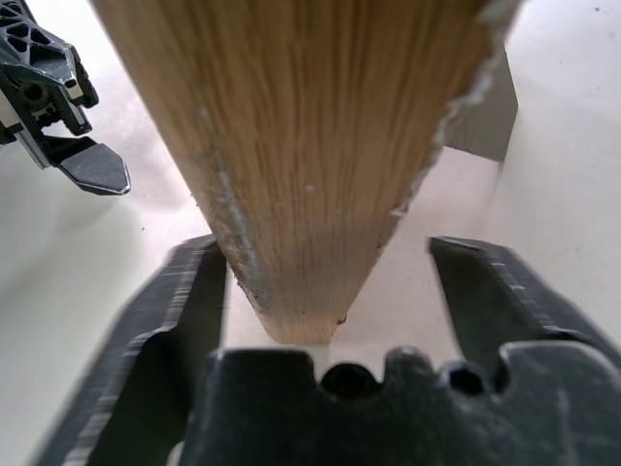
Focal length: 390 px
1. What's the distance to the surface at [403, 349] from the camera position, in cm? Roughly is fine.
The depth is 6 centimeters.
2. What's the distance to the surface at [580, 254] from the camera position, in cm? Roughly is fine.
The depth is 14 centimeters.
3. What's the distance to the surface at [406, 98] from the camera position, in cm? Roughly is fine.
The depth is 5 centimeters.
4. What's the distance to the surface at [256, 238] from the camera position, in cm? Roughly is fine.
The depth is 7 centimeters.
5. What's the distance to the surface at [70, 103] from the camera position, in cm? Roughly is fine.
The depth is 18 centimeters.
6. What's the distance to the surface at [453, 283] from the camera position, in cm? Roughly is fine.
The depth is 9 centimeters.
